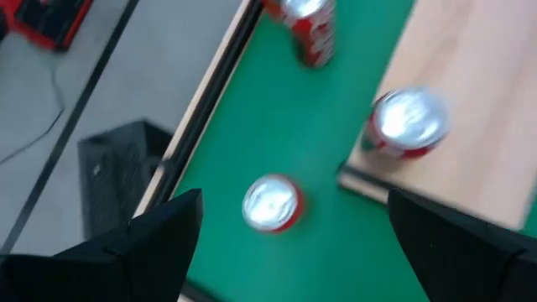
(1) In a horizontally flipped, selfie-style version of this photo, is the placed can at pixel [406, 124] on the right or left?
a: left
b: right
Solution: a
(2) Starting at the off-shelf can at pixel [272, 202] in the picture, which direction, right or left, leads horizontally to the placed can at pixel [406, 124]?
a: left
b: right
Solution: b
